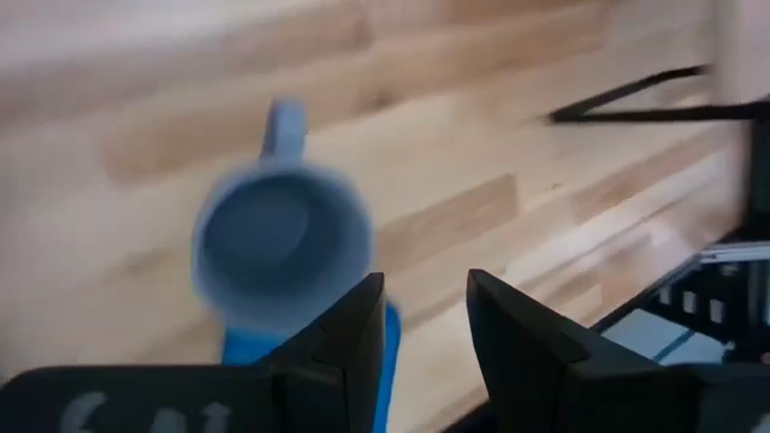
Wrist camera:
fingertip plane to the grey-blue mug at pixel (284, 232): 16 centimeters
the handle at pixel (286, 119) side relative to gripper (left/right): left
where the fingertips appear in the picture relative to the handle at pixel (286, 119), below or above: below
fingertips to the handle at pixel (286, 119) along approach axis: 10 centimeters
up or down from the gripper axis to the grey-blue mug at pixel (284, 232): down
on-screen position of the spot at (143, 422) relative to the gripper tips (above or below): below
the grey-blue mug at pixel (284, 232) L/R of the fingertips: left
